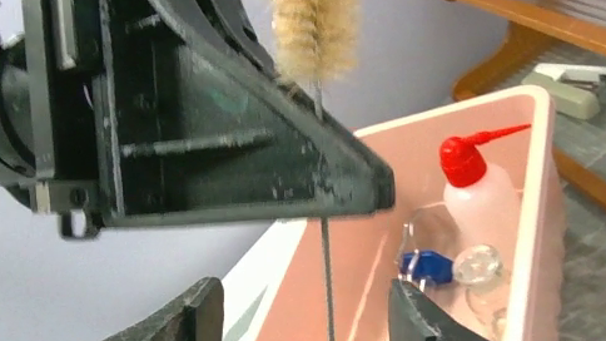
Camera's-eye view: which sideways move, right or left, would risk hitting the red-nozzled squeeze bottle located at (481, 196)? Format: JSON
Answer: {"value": "right"}
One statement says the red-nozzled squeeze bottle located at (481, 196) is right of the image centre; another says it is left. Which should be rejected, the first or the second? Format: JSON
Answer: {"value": "the second"}
